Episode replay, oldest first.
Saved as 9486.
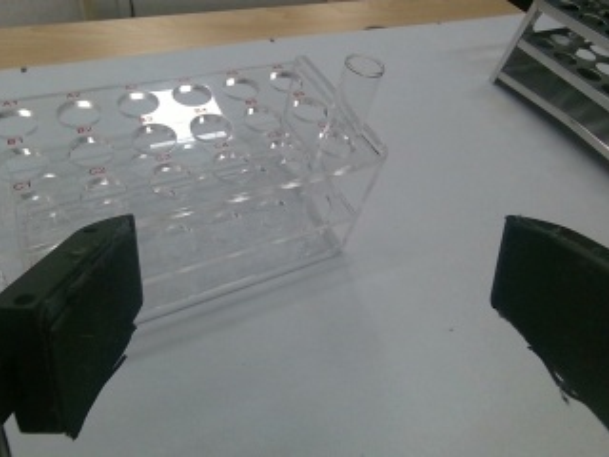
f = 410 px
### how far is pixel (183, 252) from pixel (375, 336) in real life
0.101 m

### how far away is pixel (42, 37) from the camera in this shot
0.342 m

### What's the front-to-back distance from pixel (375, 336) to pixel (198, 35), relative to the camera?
0.185 m

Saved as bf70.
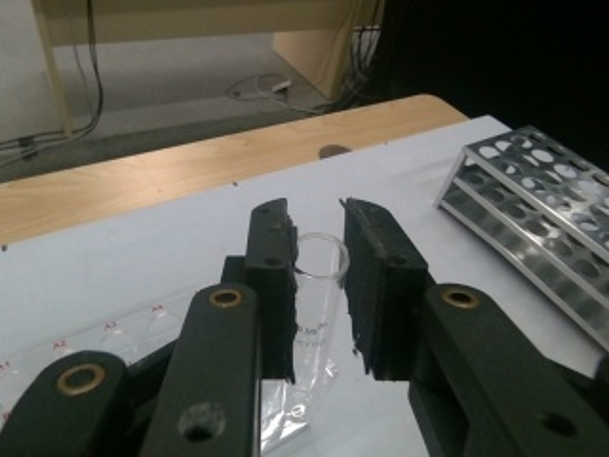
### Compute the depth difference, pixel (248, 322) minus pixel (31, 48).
-1.806 m

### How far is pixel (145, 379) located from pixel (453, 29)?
1.378 m

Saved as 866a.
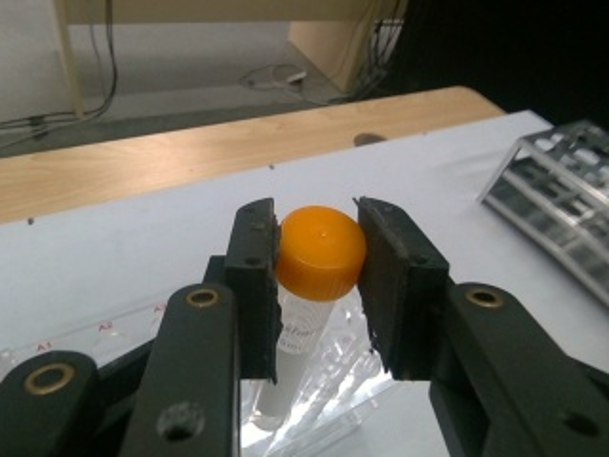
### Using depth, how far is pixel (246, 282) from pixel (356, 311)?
0.133 m

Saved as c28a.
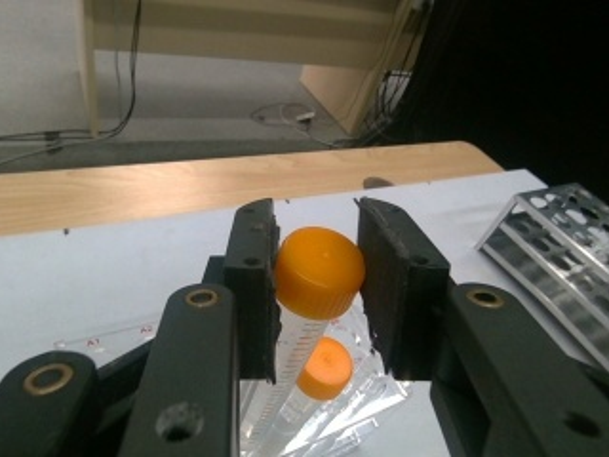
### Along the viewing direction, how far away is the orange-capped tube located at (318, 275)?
0.093 m

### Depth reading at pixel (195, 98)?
1.914 m

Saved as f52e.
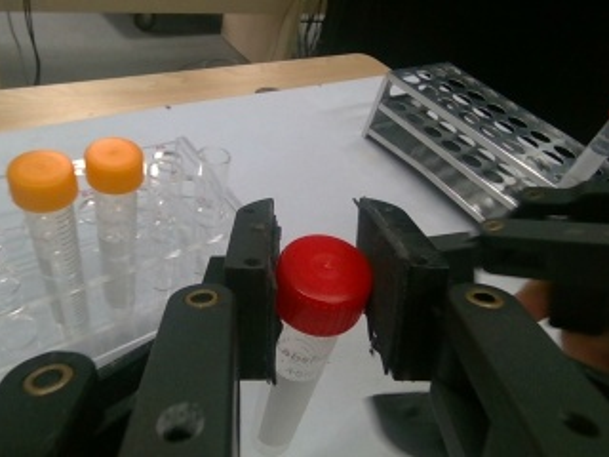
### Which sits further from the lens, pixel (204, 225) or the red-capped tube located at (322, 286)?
pixel (204, 225)

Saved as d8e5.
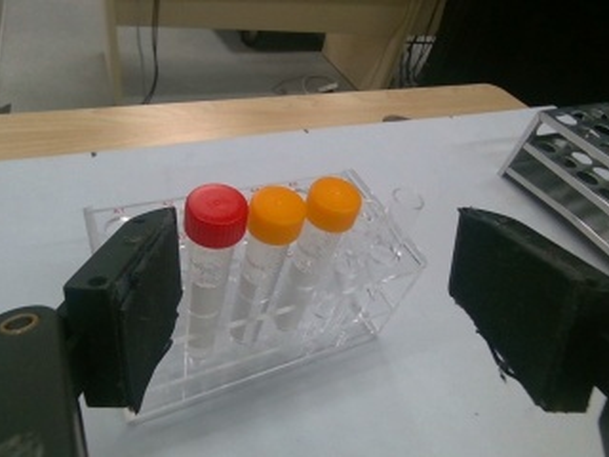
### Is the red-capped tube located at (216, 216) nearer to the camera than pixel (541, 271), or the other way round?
pixel (541, 271)

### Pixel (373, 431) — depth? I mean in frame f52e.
0.225 m

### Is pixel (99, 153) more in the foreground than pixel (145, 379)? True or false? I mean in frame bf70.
false

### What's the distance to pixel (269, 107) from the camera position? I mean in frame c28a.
2.037 m

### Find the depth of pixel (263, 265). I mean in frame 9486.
0.211 m

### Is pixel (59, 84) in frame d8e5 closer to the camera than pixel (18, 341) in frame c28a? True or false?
false

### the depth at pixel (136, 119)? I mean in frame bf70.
1.613 m

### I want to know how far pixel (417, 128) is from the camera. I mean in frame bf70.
0.573 m

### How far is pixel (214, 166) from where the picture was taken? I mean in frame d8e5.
0.345 m

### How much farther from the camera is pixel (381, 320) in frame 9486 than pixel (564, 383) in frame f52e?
0.157 m

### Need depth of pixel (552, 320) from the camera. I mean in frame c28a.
0.392 m

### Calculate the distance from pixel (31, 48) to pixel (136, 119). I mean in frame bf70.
0.801 m

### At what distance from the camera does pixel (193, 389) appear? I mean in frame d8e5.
0.213 m

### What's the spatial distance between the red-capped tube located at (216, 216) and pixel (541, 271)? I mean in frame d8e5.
0.089 m

